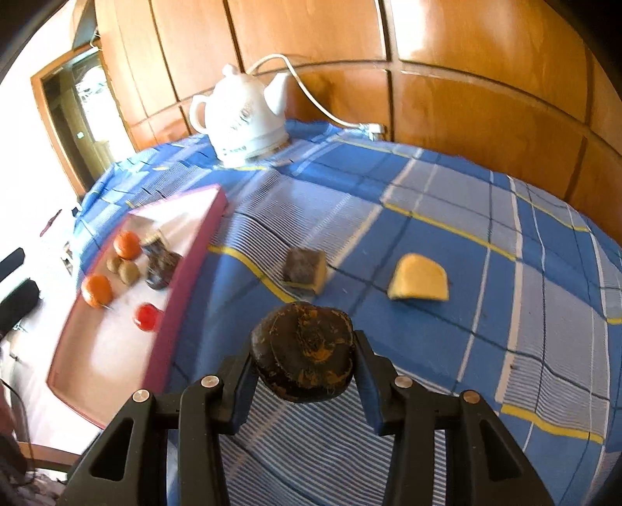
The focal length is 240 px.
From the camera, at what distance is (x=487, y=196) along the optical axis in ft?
0.811

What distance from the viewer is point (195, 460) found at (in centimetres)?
4.2

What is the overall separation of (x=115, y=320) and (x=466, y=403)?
0.306 metres

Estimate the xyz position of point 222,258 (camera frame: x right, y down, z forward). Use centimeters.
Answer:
(-7.6, -1.2, 20.9)

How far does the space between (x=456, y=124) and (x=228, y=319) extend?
0.463 metres

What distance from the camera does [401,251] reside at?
212 mm

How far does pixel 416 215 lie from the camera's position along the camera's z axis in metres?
0.241

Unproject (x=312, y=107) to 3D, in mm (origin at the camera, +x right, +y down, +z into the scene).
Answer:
(15, -372, 451)

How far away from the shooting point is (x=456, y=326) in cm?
15.6

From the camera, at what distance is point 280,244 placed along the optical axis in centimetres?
23.0

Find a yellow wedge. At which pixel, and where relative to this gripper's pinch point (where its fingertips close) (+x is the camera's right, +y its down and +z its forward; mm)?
(420,282), offset (82, -28, 32)

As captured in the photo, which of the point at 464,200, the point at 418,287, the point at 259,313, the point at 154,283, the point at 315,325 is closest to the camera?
the point at 315,325

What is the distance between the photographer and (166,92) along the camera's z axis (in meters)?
0.616

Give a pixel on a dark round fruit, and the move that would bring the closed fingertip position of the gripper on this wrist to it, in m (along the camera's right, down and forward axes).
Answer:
[303, 352], offset (-0.003, -0.002, -0.031)

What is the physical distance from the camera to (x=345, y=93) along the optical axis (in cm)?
38.3

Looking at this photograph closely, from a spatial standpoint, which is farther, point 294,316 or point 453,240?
point 453,240

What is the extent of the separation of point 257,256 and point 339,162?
0.217 m

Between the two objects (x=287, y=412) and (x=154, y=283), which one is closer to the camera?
(x=287, y=412)

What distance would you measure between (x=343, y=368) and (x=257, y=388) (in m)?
0.078
